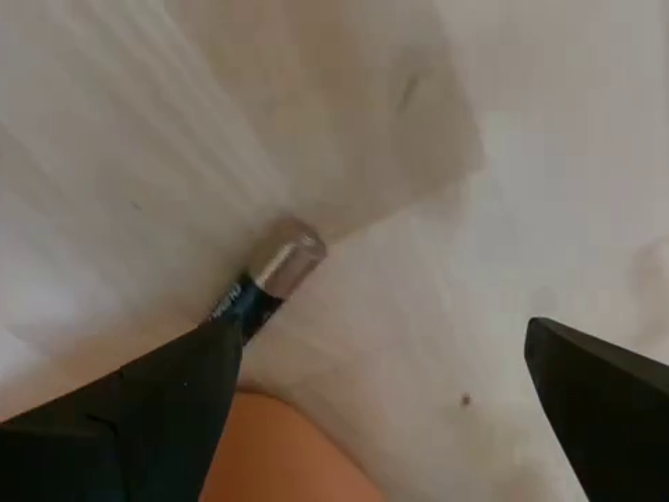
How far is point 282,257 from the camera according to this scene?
11.7cm

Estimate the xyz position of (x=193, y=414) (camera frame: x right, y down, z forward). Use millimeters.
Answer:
(-25, 29, 80)

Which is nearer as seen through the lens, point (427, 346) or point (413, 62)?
point (413, 62)

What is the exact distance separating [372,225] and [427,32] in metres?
0.048

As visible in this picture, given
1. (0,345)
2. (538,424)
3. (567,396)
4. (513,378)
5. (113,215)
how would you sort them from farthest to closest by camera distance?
(538,424) → (513,378) → (0,345) → (113,215) → (567,396)

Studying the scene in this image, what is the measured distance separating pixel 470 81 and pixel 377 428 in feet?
0.435

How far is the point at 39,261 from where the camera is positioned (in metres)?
0.119

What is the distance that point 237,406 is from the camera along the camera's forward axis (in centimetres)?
14.6

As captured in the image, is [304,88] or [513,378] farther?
[513,378]

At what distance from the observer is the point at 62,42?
0.090 metres

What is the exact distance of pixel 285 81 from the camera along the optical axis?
0.099 metres

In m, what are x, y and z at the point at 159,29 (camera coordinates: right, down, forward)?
(-0.035, -0.044, 0.091)

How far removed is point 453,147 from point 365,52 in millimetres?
32

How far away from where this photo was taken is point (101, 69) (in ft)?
0.308

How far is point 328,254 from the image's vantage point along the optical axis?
0.414 ft

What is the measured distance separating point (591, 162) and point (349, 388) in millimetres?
105

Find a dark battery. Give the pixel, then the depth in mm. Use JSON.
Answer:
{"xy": [269, 276], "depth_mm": 118}

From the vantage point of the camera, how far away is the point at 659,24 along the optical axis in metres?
0.098
